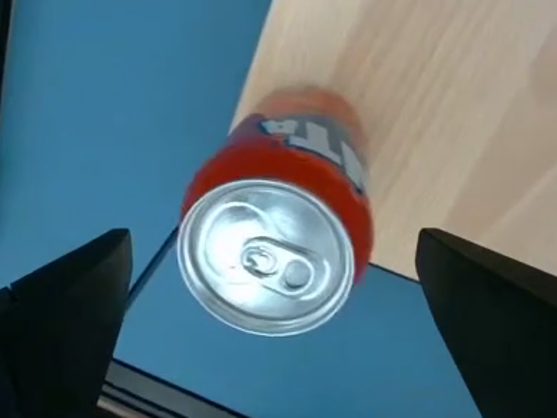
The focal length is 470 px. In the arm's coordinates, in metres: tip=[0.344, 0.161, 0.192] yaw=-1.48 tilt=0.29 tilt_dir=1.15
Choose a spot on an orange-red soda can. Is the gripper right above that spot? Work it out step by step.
Orange-red soda can: pixel (274, 244)
Where the gripper would land: (293, 210)
Gap right in the image ≈ -0.006 m
Gap up in the image ≈ -0.011 m
Image right, in the arm's axes = (cos(yaw), sin(yaw)) = (cos(-1.48), sin(-1.48)) = (0.091, -0.996)
Image up, in the arm's axes = (-sin(yaw), cos(yaw)) = (0.996, 0.091)
Move = gap right × image right + gap up × image up = -0.006 × (0.091, -0.996) + (-0.011) × (0.996, 0.091) = (-0.012, 0.005) m
New position = tip + move = (0.344, 0.161) + (-0.012, 0.005) = (0.332, 0.166) m
Distance to move = √((-0.012)² + 0.005²) = 0.013 m
Lined up (within 0.02 m)? 0.013 < 0.02, so yes
